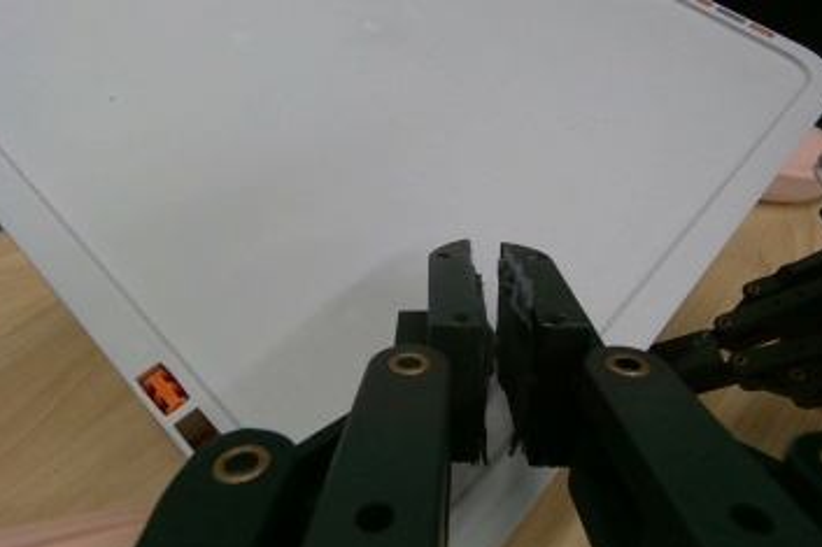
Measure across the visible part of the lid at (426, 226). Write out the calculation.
Real size ≈ 17.4 cm
Edge pixels: (5, 226), (737, 226)
Size in pixels = 737 - 5 = 732 px
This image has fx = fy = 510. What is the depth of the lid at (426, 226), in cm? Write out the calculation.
Depth = focal length × real size / size in pixels = 510 × 17.4 / 732 = 12.1 cm
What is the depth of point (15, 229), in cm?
10.6
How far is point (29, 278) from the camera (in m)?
0.28
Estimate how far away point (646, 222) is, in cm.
13.3
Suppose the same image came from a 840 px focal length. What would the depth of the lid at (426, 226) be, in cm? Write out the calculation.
Depth = focal length × real size / size in pixels = 840 × 17.4 / 732 = 20.0 cm
